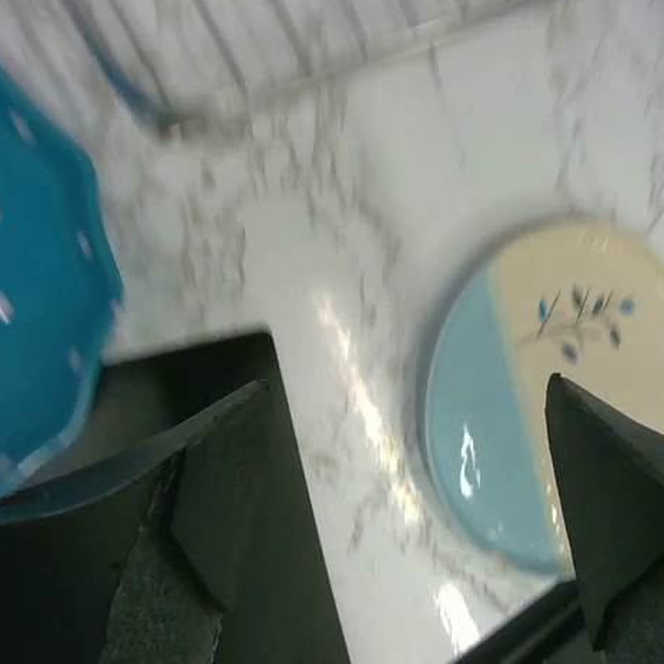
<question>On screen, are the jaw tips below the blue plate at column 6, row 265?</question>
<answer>yes</answer>
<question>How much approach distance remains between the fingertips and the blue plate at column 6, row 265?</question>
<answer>6.9 cm</answer>
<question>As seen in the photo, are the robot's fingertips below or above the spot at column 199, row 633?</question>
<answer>above</answer>
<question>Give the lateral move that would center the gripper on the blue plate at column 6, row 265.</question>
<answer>15.2 cm to the left</answer>
